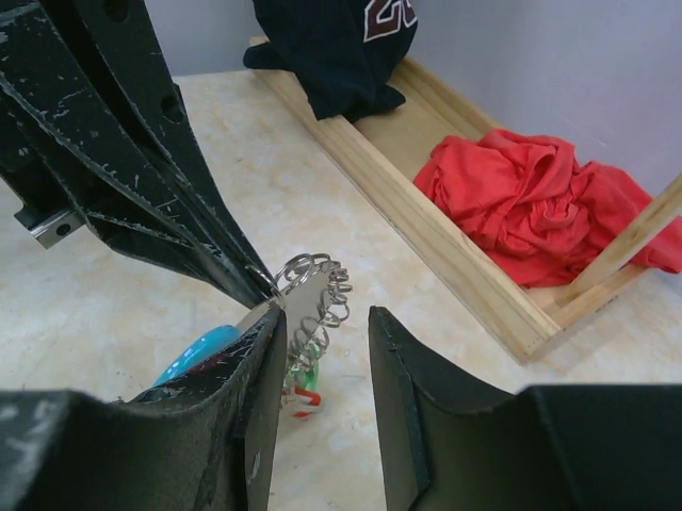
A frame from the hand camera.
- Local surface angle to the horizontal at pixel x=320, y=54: 68 deg
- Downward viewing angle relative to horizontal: 46 deg
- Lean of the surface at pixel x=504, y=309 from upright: 1 deg
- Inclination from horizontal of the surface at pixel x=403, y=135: 3 deg
